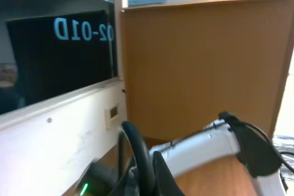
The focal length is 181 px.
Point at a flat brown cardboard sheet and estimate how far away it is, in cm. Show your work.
Location: (207, 68)
Edges: (125, 76), (288, 66)
Span in pixels = √((288 - 125)² + (76 - 66)²) = 163 px
Physical span ≈ 83.5 cm
Distance = focal length · physical span / span in pixels = 181 · 83.5 / 163 = 92.7 cm
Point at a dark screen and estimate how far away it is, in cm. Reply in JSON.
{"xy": [58, 58], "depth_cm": 71.7}
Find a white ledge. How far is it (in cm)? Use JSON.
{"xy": [47, 146], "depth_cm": 64.6}
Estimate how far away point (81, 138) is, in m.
0.810
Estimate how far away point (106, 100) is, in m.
0.970
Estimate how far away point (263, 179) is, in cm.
34.1
